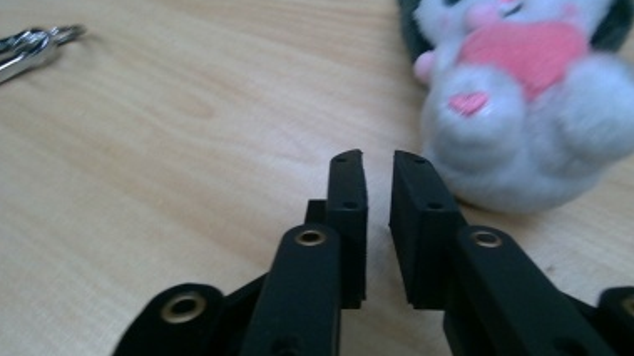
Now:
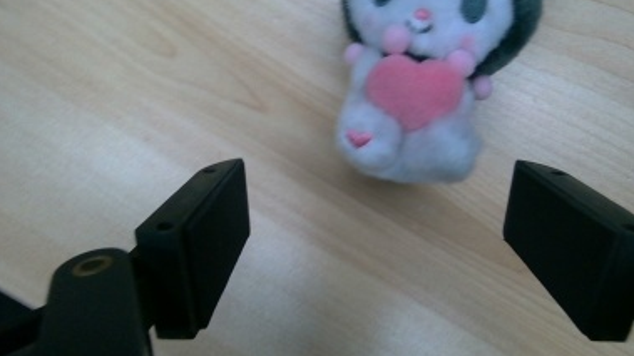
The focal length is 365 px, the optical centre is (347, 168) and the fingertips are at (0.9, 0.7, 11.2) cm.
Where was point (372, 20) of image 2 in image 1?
[447, 18]
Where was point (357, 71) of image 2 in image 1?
[439, 63]
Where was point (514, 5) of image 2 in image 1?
out of view
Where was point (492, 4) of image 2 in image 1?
out of view
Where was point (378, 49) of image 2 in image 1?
[463, 30]
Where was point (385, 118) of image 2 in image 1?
[500, 75]
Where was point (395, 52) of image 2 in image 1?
[488, 22]
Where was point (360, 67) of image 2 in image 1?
[442, 59]
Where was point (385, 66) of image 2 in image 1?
[482, 30]
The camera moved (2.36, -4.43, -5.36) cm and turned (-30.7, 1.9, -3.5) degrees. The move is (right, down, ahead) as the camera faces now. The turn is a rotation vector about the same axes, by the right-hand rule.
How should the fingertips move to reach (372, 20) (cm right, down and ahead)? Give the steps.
Match in image 1: (447, 18)
Lens distortion: small
With the camera's turn undone = (447, 18) rotated by (30.7, -1.9, 3.5) degrees = (504, -300)
Disparity in y = -300 - 20 = -320 px
Pixels from centre = -300 - 168 = -468 px
Depth = (focal length * move down - pixels from centre * move ahead) / disparity = (365 * (-4.43) - (-468) * (-5.36)) / (-320) = (-1616.95 - 2508.48) / (-320) = -4125.43 / (-320) = 12.9 cm
Right of the camera = (x - centre x) * depth / focal length = (372 - 347) * 12.9 / 365 = 0.9 cm
Down from the camera = (y - centre y) * depth / focal length = (20 - 168) * 12.9 / 365 = -5.2 cm
Offset = (right, down, depth) - fingertips = (0.9, -5.2, 12.9) - (0.9, 0.7, 11.2) = (0.0, -5.9, 1.7) cm
Would the fingertips close on that exact spot? no
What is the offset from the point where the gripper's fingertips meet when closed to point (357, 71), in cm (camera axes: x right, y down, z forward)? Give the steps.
Match in image 1: (439, 63)
Lens distortion: small
With the camera's turn undone = (439, 63) rotated by (30.7, -1.9, 3.5) degrees = (475, -207)
Disparity in y = -207 - 71 = -278 px
Pixels from centre = -207 - 168 = -375 px
Depth = (focal length * move down - pixels from centre * move ahead) / disparity = (365 * (-4.43) - (-375) * (-5.36)) / (-278) = (-1616.95 - 2010) / (-278) = -3626.95 / (-278) = 13.0 cm
Right of the camera = (x - centre x) * depth / focal length = (357 - 347) * 13.0 / 365 = 0.4 cm
Down from the camera = (y - centre y) * depth / focal length = (71 - 168) * 13.0 / 365 = -3.5 cm
Offset = (right, down, depth) - fingertips = (0.4, -3.5, 13.0) - (0.9, 0.7, 11.2) = (-0.5, -4.2, 1.8) cm
Would the fingertips close on that exact spot? no
